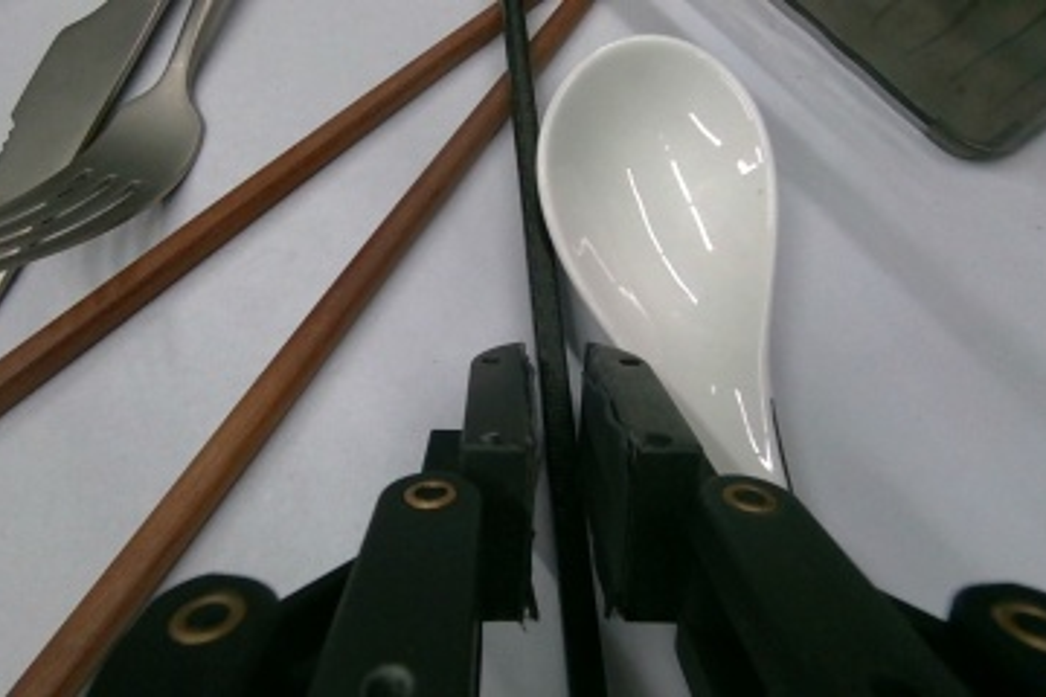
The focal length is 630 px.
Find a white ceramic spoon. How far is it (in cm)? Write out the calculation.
Pixel: (655, 161)
Edge pixels: (565, 265), (774, 257)
Apparent size = sqrt((774 - 565)^2 + (265 - 257)^2) = 209 px
Actual size: about 3.7 cm
Distance = focal length * actual size / apparent size = 630 * 3.7 / 209 = 11.2 cm
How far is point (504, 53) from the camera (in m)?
0.140
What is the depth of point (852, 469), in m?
0.110
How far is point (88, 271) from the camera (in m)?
0.126
